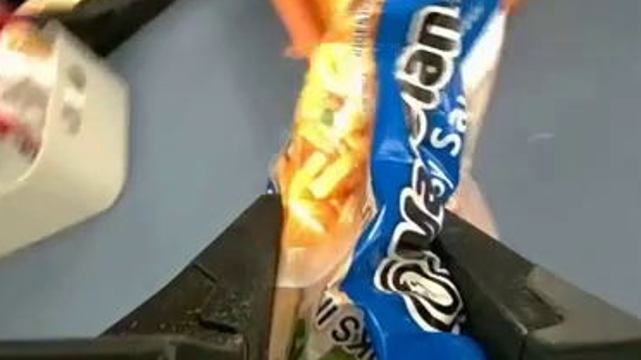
[request] Could you check if the blue-and-yellow packet located at <392, 297> is closer to the camera than 4 centimetres? (yes/no)
[reply] no
[request] What's the depth to the surface at <145, 193>? A rough figure will do.
[reply] about 40 centimetres
[request] At what distance from the camera does the surface at <429, 23> appear? A rough figure will do.
[reply] about 10 centimetres
[request] In the actual world, the blue-and-yellow packet located at <392, 297> is how far from the surface at <107, 312>? A rough figure will do.
[reply] about 35 centimetres
[request] From the camera's point of view, how much farther is the surface at <7, 31> than the surface at <495, 119>? A rough figure will do.
[reply] about 8 centimetres
